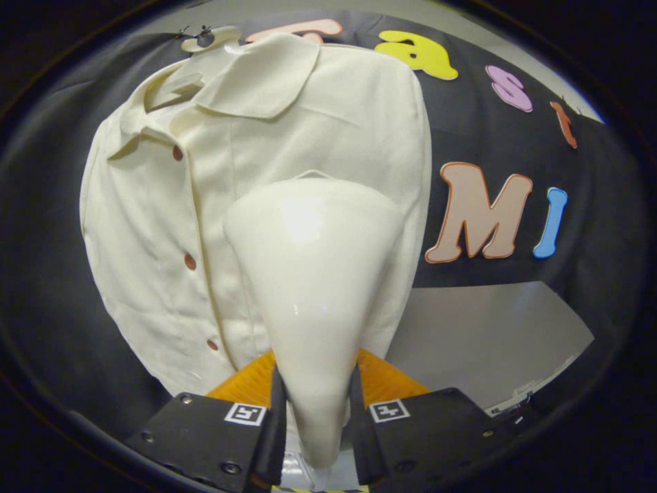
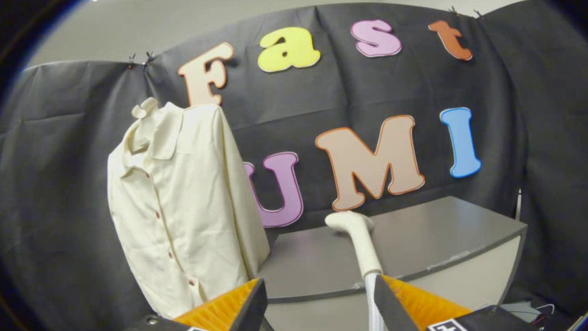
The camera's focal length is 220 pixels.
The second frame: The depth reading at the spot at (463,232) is 33.4 cm.
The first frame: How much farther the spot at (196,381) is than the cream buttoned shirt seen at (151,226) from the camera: 5.8 cm.
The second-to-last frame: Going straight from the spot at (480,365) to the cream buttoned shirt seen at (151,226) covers 47.1 cm.
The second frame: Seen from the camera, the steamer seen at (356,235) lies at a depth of 41.6 cm.
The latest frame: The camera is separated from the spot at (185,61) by 77.5 cm.
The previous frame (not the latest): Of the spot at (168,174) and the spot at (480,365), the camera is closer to the spot at (168,174).
